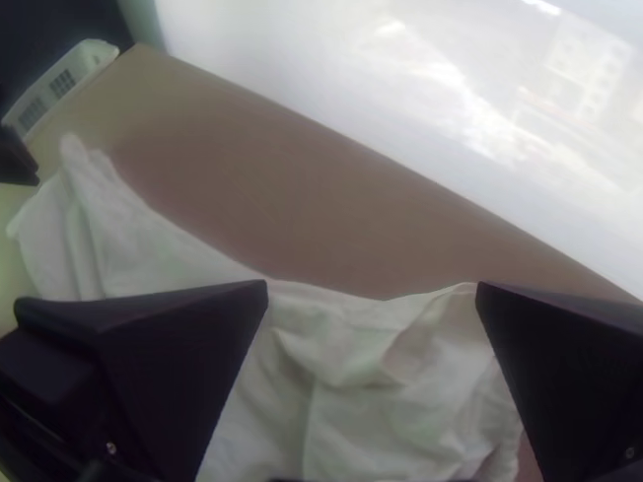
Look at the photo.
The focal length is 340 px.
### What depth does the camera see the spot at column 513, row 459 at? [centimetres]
19.6 centimetres

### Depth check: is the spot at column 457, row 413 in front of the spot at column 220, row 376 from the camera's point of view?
no

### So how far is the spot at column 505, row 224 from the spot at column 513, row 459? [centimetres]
21.9 centimetres

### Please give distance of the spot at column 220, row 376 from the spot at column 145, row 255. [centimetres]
27.5 centimetres

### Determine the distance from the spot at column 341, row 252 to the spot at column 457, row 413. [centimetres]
16.9 centimetres

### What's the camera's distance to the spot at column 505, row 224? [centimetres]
29.0 centimetres

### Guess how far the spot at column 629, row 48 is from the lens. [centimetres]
20.6 centimetres

